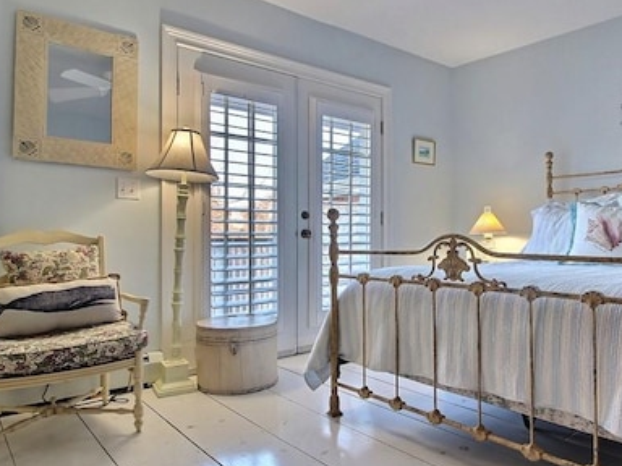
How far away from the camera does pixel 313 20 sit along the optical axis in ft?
12.1

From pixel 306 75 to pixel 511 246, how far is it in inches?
85.7

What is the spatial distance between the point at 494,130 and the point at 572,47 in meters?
0.89

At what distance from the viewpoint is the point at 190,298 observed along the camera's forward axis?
10.3ft

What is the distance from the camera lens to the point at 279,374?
3101 millimetres

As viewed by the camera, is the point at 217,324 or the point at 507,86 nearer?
the point at 217,324

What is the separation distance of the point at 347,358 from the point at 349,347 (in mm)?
58

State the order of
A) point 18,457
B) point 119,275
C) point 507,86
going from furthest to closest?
point 507,86, point 119,275, point 18,457

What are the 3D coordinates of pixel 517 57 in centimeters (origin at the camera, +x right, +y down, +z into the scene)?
(178, -151, 397)

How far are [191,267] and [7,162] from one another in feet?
3.42

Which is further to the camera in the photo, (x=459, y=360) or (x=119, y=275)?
(x=119, y=275)

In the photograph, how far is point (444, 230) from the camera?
4.49 m

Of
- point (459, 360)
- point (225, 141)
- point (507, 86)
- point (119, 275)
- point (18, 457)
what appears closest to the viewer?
point (459, 360)

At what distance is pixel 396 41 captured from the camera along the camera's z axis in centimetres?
399

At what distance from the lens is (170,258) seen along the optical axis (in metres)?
3.06

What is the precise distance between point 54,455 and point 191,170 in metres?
1.45

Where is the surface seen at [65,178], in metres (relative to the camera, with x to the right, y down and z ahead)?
(-1.26, -0.28, 2.82)

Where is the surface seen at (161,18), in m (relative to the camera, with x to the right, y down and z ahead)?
(-0.86, -1.27, 3.11)

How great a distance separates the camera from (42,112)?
9.01ft

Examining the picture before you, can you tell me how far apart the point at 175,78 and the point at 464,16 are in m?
2.04

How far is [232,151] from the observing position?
328 cm

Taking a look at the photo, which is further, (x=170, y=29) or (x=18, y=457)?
(x=170, y=29)

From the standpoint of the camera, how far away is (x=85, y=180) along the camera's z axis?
2.87 m
